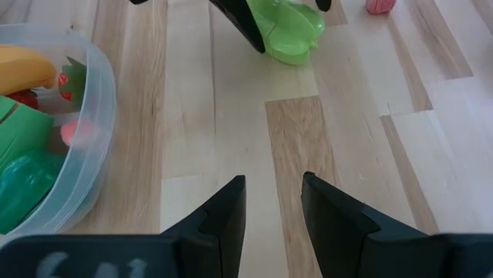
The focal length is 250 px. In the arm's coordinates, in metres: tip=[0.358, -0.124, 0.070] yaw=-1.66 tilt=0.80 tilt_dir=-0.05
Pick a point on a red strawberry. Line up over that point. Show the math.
Red strawberry: pixel (25, 96)
Where the gripper would land: (268, 215)
Offset right in the picture ~ -0.186 m
Offset up in the picture ~ 0.085 m
Picture right, in the arm's axes = (cos(yaw), sin(yaw)) = (cos(-1.66), sin(-1.66)) = (-0.089, -0.996)
Picture up, in the arm's axes = (-sin(yaw), cos(yaw)) = (0.996, -0.089)
Move = offset right * picture right + offset up * picture up = -0.186 * (-0.089, -0.996) + 0.085 * (0.996, -0.089) = (0.101, 0.178) m
Target = tip + move = (0.358, -0.124) + (0.101, 0.178) = (0.459, 0.054) m
Distance to move = sqrt(0.101**2 + 0.178**2) = 0.205 m
Already lined up (within 0.02 m)? 0.205 >= 0.02, so no
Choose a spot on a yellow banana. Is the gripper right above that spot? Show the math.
Yellow banana: pixel (28, 70)
Where the gripper would land: (268, 215)
Offset right in the picture ~ -0.175 m
Offset up in the picture ~ 0.097 m
Picture right, in the arm's axes = (cos(yaw), sin(yaw)) = (cos(-1.66), sin(-1.66)) = (-0.089, -0.996)
Picture up, in the arm's axes = (-sin(yaw), cos(yaw)) = (0.996, -0.089)
Move = offset right * picture right + offset up * picture up = -0.175 * (-0.089, -0.996) + 0.097 * (0.996, -0.089) = (0.112, 0.166) m
Target = tip + move = (0.358, -0.124) + (0.112, 0.166) = (0.470, 0.042) m
Distance to move = sqrt(0.112**2 + 0.166**2) = 0.200 m
Lined up (within 0.02 m)? 0.200 >= 0.02, so no
